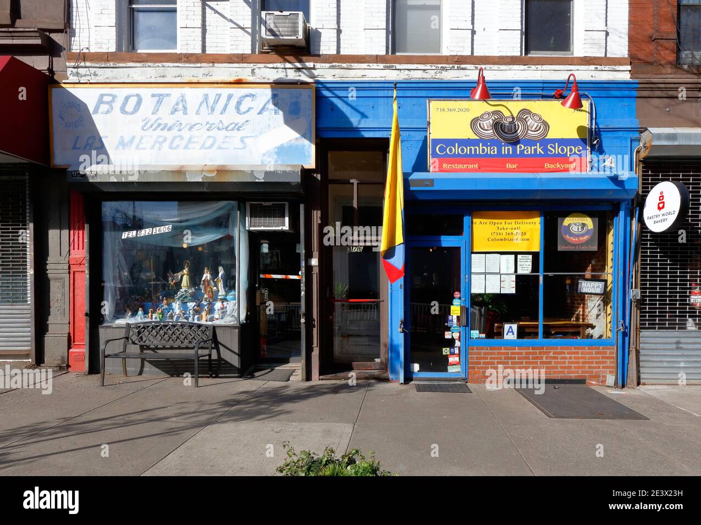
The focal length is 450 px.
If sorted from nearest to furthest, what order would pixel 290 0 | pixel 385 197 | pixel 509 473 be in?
pixel 509 473
pixel 385 197
pixel 290 0

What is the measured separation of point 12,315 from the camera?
27.1 ft

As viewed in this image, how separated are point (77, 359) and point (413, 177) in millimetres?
6657

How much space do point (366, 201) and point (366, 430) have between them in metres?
4.21

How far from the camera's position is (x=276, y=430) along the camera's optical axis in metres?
5.43

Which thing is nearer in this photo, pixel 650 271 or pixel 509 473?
pixel 509 473

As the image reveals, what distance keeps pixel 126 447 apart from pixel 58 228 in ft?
16.2

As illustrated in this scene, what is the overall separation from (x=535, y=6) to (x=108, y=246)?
8.85m

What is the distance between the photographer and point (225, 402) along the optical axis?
6.54 metres

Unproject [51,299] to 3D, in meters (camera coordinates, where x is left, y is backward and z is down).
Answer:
(5.32, -8.12, 0.66)

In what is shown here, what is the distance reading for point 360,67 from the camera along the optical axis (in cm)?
781

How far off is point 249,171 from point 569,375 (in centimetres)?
631

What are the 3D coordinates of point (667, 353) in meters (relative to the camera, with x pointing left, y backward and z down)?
(-5.34, -7.61, 1.53)

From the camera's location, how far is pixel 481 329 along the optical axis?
7714 millimetres

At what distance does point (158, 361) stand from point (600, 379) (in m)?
7.56

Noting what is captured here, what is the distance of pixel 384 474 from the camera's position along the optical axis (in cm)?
336

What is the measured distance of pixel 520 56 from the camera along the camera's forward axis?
7.78m

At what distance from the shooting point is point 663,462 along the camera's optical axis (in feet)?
15.3

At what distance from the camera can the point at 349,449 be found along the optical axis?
4.88 metres

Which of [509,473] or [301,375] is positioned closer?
[509,473]

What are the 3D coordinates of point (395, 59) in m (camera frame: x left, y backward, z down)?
(-0.78, -7.81, -3.51)

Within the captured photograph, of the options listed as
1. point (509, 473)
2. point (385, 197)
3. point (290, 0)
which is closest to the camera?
point (509, 473)

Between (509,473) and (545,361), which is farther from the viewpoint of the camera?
(545,361)
